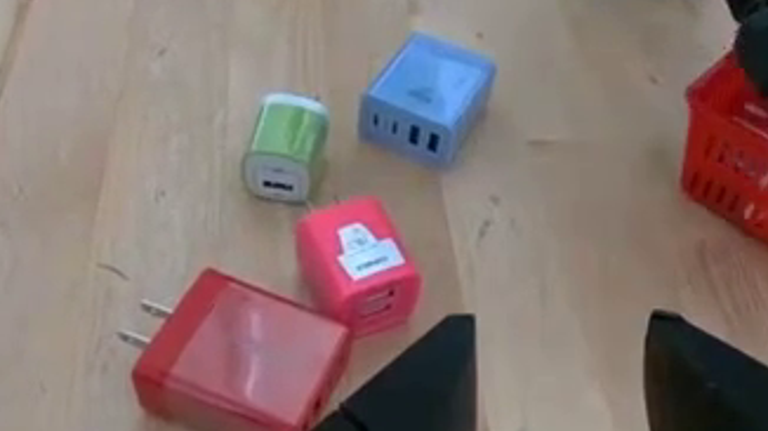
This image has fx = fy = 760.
> If a crop box centered on the small red blocky plug adapter seen at (236, 373) were slid until it was centered on the red charger seen at (363, 276), would it slide right or left?
right
> If you push the red charger seen at (363, 276) sideways from its left side, as seen from the camera, does it move toward the gripper or away from the gripper?
toward the gripper
> Wedging a spacer between the blue block seen at (425, 95) and the small red blocky plug adapter seen at (236, 373), should it be placed just right or left of the small red blocky plug adapter seen at (236, 373) in the image?
right
> If the items were numbered upward starting from the bottom of the picture, which of the blue block seen at (425, 95) or the red charger seen at (363, 276) gets the smaller number?
the red charger
